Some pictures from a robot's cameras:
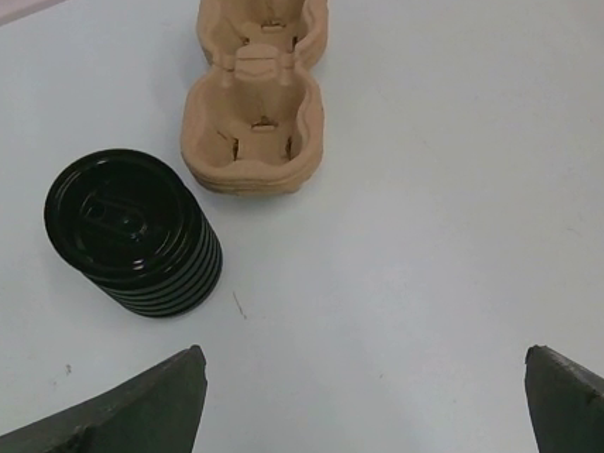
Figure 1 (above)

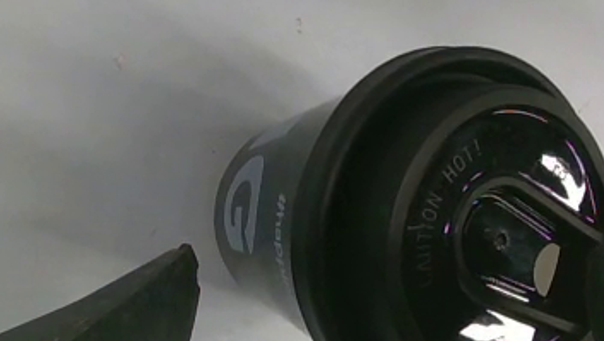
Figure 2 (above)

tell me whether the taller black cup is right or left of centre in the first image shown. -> left
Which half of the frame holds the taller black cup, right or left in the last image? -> right
